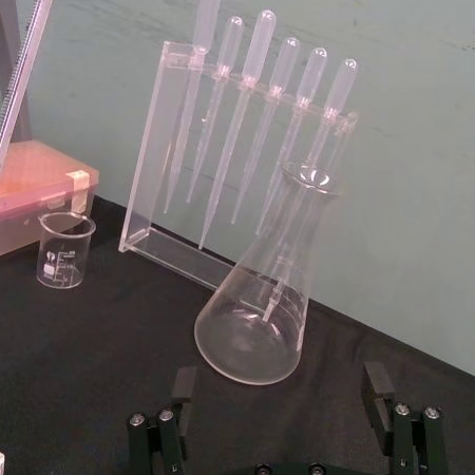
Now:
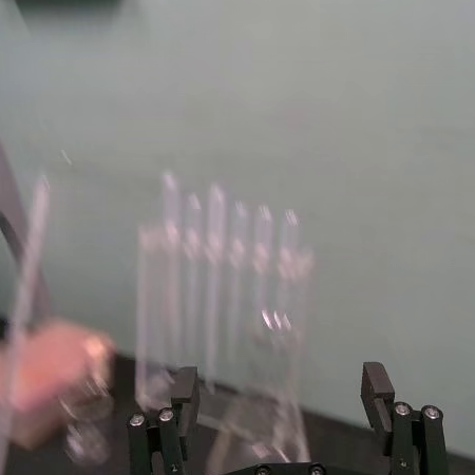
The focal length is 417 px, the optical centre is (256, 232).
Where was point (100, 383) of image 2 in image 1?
[78, 216]
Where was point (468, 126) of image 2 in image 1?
out of view
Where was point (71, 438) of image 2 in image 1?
[41, 258]
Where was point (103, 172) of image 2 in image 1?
out of view
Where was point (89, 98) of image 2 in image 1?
out of view
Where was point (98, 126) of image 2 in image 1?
out of view
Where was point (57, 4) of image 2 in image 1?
out of view
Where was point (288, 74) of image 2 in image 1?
out of view
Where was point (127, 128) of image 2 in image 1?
out of view
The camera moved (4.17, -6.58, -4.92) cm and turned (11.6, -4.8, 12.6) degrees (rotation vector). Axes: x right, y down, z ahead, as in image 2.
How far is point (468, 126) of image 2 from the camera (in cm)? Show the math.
Match in image 1: out of view, so can't triangulate
Depth by eye ~ 56.4 cm
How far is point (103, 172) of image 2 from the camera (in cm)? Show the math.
Match in image 1: out of view, so can't triangulate
Depth by eye ~ 79.9 cm
